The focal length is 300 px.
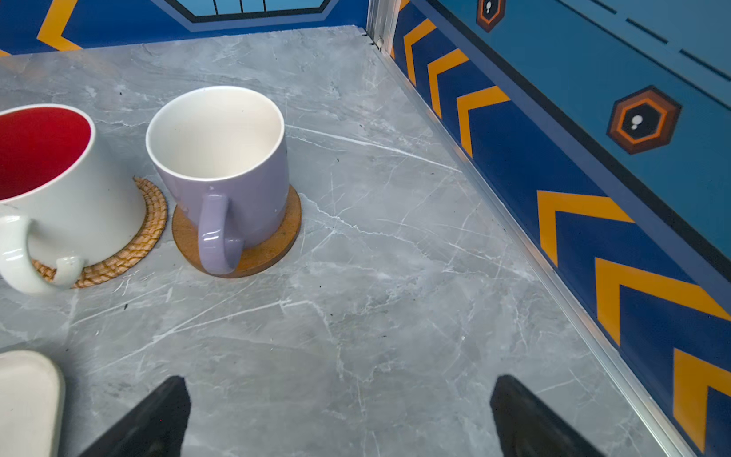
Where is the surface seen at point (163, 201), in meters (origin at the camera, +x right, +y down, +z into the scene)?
(-0.186, -0.023, 0.262)

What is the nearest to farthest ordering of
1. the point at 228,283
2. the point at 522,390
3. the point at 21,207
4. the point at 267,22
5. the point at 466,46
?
the point at 522,390, the point at 21,207, the point at 228,283, the point at 466,46, the point at 267,22

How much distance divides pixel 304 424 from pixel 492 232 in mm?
226

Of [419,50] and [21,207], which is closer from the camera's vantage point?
[21,207]

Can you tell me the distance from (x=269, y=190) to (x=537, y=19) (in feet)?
0.995

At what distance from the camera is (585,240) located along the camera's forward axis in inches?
12.20

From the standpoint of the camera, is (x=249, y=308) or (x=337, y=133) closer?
(x=249, y=308)

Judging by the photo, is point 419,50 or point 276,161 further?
point 419,50

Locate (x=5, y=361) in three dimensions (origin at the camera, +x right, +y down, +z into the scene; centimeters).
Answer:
(-22.9, 8.0, 17.6)

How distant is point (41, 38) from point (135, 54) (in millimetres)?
127

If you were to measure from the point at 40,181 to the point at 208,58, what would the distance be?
0.855 feet

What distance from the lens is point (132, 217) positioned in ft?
0.738

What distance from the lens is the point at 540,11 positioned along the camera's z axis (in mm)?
295

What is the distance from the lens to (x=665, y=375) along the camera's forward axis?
27.7 centimetres

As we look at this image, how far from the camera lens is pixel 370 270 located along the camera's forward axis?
26.1 centimetres

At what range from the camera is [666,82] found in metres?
0.231

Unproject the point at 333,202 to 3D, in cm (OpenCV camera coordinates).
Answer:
(-3.3, -2.5, 29.4)

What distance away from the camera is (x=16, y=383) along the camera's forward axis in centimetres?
17.7

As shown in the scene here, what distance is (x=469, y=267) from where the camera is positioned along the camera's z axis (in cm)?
27.7

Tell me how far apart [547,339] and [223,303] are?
0.258 meters

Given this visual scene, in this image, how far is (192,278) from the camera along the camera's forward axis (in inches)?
9.21

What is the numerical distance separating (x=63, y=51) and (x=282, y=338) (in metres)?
0.470

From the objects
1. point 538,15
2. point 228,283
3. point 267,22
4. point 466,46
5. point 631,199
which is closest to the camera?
point 228,283
